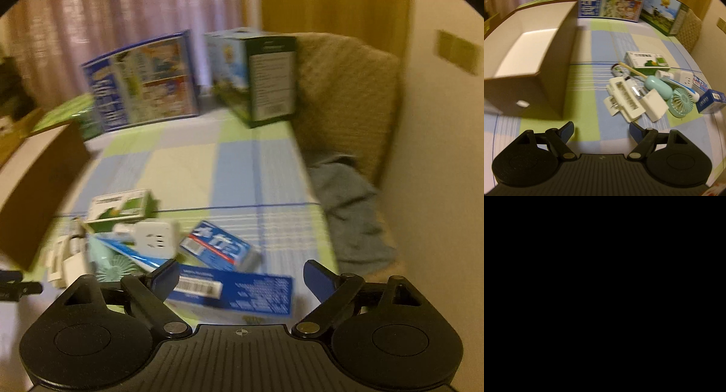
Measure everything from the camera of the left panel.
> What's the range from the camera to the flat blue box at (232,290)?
19.1 cm.
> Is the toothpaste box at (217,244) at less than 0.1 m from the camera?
No.
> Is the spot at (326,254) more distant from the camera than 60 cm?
No.
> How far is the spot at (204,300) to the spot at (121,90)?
53.6 cm.
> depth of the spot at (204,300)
18.6 cm.
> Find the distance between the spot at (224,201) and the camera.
34.9 cm.
